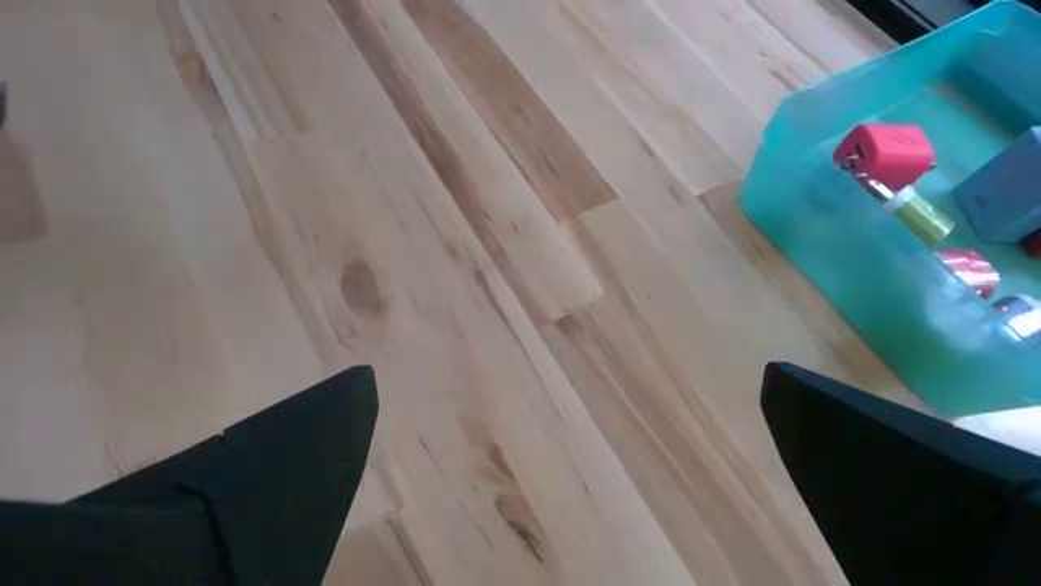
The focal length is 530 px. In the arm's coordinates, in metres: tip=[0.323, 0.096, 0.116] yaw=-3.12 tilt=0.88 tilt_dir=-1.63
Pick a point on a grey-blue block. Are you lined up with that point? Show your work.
Grey-blue block: at (999, 194)
Spot straight below the gripper: (527, 489)
Offset right in the picture ≈ 0.290 m
Offset up in the picture ≈ 0.175 m
Picture right, in the arm's axes = (cos(yaw), sin(yaw)) = (cos(-3.12), sin(-3.12)) = (-1.000, -0.022)
Picture up, in the arm's axes = (-sin(yaw), cos(yaw)) = (0.022, -1.000)
Move = offset right × picture right + offset up × picture up = 0.290 × (-1.000, -0.022) + 0.175 × (0.022, -1.000) = (-0.286, -0.181) m
Goal = tip + move = (0.323, 0.096) + (-0.286, -0.181) = (0.037, -0.085) m
Length of the move = √((-0.286)² + (-0.181)²) = 0.338 m
Lined up (within 0.02 m)? 0.338 ≥ 0.02, so no
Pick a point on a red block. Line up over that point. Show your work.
Red block: at (884, 152)
Spot straight below the gripper: (527, 489)
Offset right in the picture ≈ 0.209 m
Offset up in the picture ≈ 0.189 m
Picture right, in the arm's axes = (cos(yaw), sin(yaw)) = (cos(-3.12), sin(-3.12)) = (-1.000, -0.022)
Picture up, in the arm's axes = (-sin(yaw), cos(yaw)) = (0.022, -1.000)
Move = offset right × picture right + offset up × picture up = 0.209 × (-1.000, -0.022) + 0.189 × (0.022, -1.000) = (-0.205, -0.194) m
Goal = tip + move = (0.323, 0.096) + (-0.205, -0.194) = (0.118, -0.098) m
Length of the move = √((-0.205)² + (-0.194)²) = 0.282 m
Lined up already (within 0.02 m)? 0.282 ≥ 0.02, so no
